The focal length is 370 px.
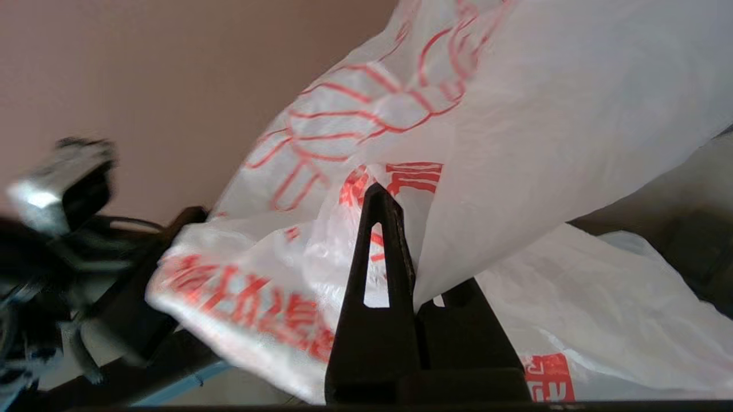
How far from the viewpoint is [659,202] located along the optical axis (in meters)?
0.56

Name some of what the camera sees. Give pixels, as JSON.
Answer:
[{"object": "bag", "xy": [516, 143]}]
